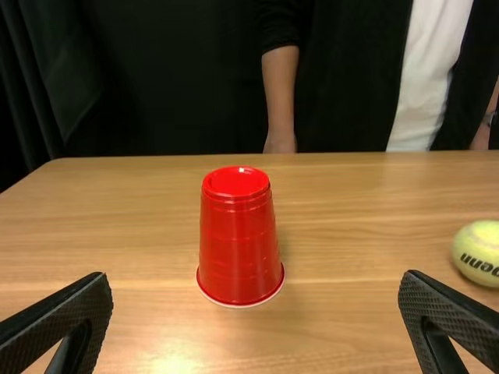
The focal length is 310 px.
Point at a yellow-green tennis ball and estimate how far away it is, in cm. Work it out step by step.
Location: (479, 252)
Edge pixels: (474, 221), (474, 282)
Apparent span = 282 - 221 = 61 px
Real span ≈ 6.0 cm
Depth = focal length · real span / apparent span = 310 · 6.0 / 61 = 30.5 cm
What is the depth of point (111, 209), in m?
0.45
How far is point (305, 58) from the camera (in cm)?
64.7
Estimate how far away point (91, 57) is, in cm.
63.4
